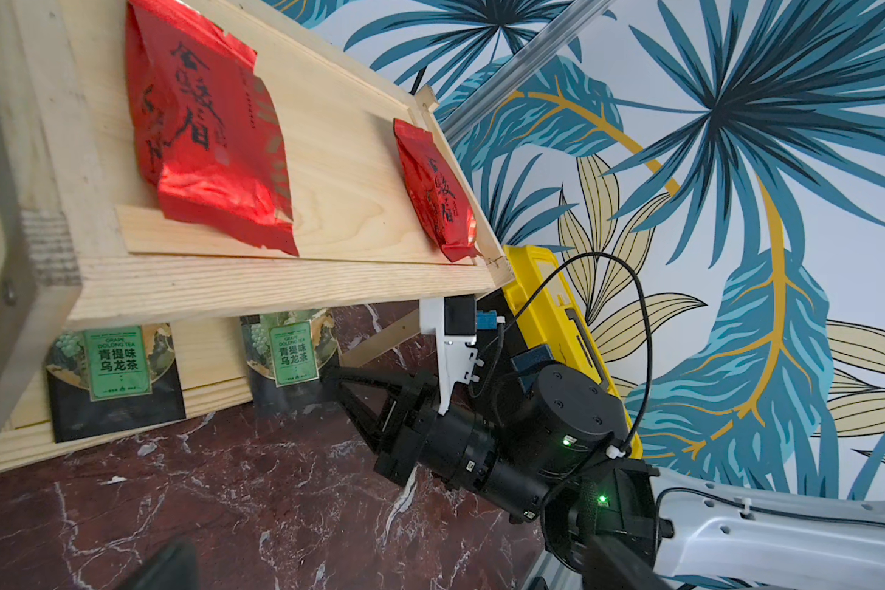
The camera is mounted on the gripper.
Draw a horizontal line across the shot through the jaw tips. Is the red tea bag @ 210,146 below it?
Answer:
No.
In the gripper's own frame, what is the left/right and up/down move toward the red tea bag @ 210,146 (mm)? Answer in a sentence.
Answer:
The sideways and vertical offset from the gripper's axis to the red tea bag @ 210,146 is 64mm to the left and 76mm up.
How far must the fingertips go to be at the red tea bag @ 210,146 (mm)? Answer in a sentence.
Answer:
The red tea bag @ 210,146 lies roughly 137mm from the fingertips.
